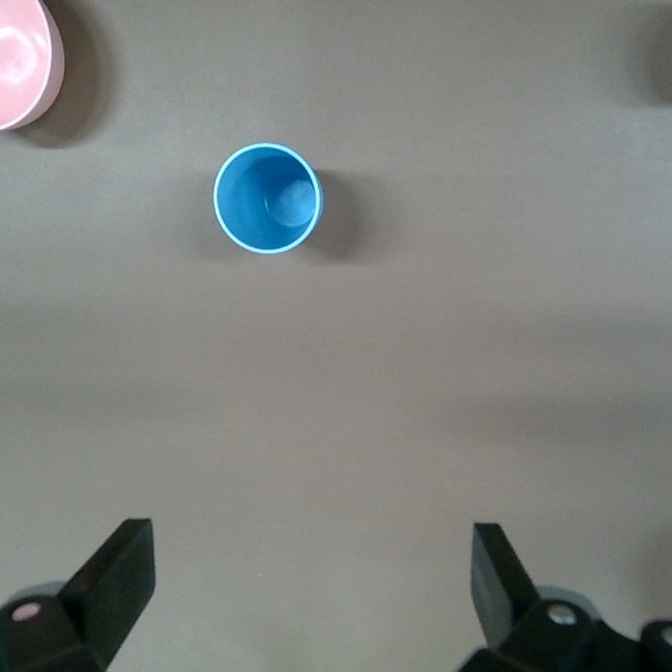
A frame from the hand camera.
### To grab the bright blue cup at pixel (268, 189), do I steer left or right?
left

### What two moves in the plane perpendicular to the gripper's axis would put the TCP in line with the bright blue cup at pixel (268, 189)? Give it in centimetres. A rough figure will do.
6 cm to the left, then 15 cm up

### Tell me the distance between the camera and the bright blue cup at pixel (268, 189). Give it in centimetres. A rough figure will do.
approx. 48 cm

